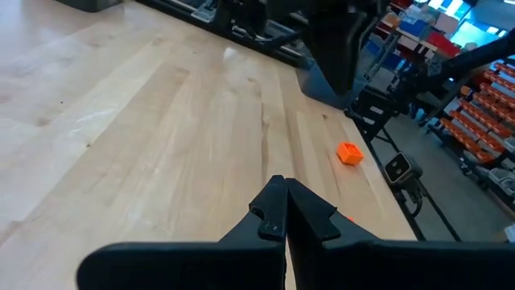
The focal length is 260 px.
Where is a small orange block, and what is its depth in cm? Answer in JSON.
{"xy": [349, 153], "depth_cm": 43.5}
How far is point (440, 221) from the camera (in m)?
1.958
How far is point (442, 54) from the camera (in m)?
3.199
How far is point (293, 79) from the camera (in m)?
0.683
